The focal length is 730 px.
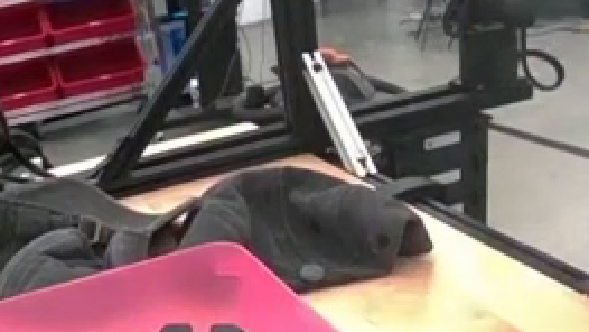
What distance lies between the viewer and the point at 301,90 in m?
0.817

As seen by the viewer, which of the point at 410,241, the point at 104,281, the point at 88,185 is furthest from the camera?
the point at 88,185

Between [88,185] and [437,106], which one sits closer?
[88,185]

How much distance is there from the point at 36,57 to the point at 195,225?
4189 mm

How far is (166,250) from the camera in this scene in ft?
1.821

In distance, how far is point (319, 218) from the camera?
1.855ft

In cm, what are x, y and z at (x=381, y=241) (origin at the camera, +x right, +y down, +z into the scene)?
(5.8, 5.3, 53.0)

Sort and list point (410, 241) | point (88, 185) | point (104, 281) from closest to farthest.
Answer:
point (104, 281), point (410, 241), point (88, 185)

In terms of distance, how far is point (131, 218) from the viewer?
2.095ft

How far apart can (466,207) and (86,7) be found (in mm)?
4041

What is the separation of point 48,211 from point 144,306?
211mm

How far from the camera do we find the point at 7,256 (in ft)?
1.858

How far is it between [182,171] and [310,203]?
0.806 ft

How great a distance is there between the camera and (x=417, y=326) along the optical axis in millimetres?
463

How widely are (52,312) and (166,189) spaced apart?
1.150 feet

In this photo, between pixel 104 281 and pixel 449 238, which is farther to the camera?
pixel 449 238

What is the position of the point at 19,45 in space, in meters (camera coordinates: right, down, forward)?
(-1.705, -0.755, 4.337)

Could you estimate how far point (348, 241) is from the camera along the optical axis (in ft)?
1.788

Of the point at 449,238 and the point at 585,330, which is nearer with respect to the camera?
the point at 585,330

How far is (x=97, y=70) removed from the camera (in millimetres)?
4593

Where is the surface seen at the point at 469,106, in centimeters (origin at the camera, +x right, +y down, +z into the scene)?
(18.8, -6.4, 88.8)

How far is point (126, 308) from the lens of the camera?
17.30 inches

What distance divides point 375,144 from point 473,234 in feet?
0.902
